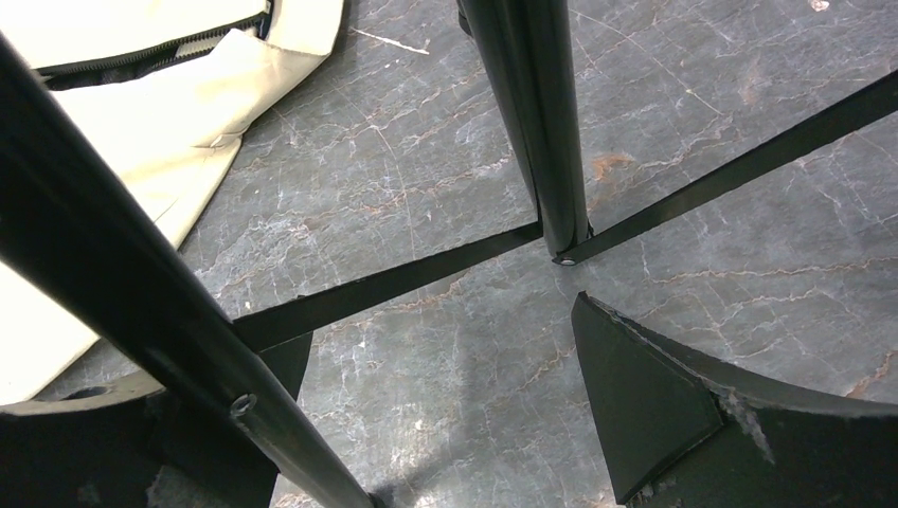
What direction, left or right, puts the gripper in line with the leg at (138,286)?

Left!

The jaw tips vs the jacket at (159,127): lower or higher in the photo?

The jaw tips are lower in the photo.

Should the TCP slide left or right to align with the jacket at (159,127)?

Hmm, left.

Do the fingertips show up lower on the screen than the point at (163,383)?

No.

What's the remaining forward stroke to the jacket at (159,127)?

Something like 0.161 meters.

